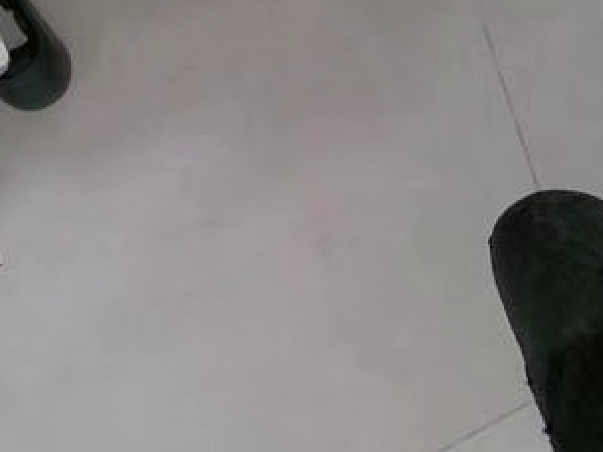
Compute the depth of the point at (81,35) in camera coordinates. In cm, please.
59.9 cm
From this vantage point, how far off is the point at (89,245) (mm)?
664 mm
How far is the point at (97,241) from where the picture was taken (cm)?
66.5 cm
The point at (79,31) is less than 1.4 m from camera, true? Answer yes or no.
yes
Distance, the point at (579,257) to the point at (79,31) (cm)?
56.9 cm
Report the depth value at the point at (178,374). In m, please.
0.734 m
